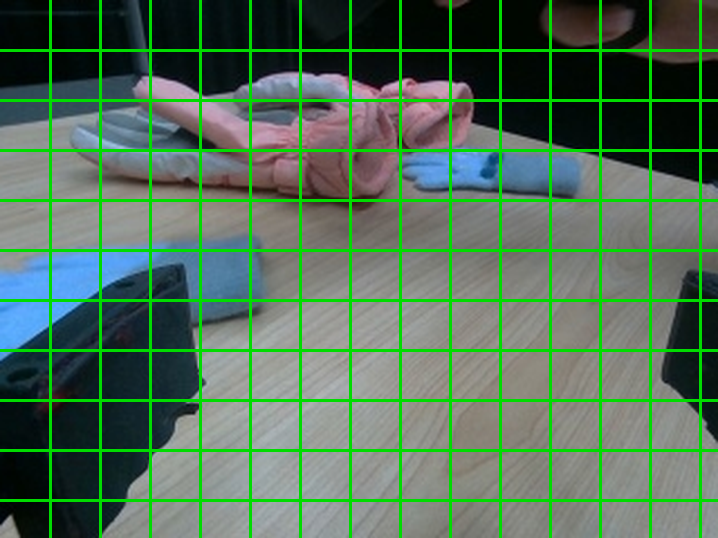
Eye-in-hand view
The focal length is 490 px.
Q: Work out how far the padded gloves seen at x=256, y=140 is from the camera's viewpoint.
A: 12.1 in.
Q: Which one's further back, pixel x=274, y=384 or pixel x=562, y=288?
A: Pixel x=562, y=288.
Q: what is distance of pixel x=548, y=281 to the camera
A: 9.8 in.
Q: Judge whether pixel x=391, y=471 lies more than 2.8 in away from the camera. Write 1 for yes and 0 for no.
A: 1
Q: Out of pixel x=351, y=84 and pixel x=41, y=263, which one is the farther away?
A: Pixel x=351, y=84.
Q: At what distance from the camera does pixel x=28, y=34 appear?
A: 58.6 in.
